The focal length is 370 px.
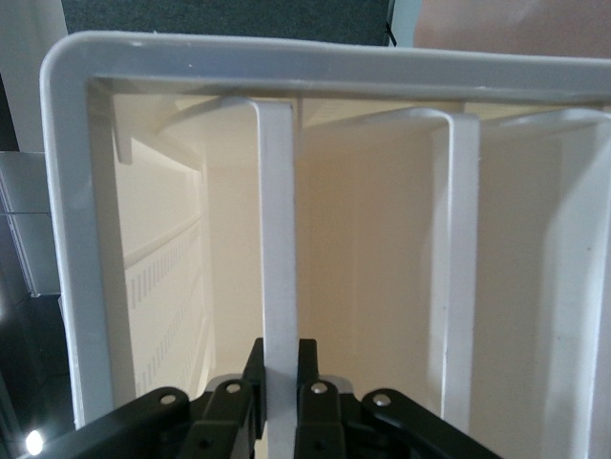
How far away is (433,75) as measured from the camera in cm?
12.3

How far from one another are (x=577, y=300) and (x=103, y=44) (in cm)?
20.7

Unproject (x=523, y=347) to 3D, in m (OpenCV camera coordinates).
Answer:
(0.111, 0.059, 0.190)

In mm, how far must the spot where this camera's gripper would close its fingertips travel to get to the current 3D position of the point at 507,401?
121

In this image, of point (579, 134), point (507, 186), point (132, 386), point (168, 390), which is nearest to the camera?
point (168, 390)

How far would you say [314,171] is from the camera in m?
0.326

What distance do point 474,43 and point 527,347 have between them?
32.5 centimetres

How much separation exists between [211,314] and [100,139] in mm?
343

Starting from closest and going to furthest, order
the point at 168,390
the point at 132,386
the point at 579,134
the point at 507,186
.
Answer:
the point at 168,390, the point at 132,386, the point at 579,134, the point at 507,186

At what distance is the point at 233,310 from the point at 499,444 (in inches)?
11.95

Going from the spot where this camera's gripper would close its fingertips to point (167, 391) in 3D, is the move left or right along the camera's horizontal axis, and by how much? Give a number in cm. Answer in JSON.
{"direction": "left", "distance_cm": 3.3}

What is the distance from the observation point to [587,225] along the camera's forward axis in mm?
159

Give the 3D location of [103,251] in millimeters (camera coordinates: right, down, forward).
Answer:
(-65, 6, 116)

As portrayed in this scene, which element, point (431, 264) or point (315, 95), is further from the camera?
point (431, 264)

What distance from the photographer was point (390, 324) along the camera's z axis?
22.6cm

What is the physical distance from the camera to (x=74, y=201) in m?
0.109

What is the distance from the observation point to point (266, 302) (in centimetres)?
12.7

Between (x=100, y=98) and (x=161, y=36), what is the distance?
0.027m

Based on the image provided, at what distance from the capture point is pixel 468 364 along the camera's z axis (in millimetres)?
148

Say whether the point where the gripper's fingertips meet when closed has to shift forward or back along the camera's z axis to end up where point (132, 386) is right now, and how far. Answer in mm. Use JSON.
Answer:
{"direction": "back", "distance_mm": 29}

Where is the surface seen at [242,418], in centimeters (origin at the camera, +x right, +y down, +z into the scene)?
(-1.8, 5.1, 10.2)

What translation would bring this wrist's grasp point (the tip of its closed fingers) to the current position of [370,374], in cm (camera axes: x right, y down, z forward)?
(5.4, 3.6, 9.5)

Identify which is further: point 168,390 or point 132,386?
point 132,386

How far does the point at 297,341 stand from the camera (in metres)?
0.129

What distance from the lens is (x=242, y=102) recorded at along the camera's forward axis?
121 millimetres

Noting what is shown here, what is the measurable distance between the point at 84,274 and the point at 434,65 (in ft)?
0.429

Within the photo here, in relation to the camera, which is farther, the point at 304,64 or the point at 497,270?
the point at 497,270
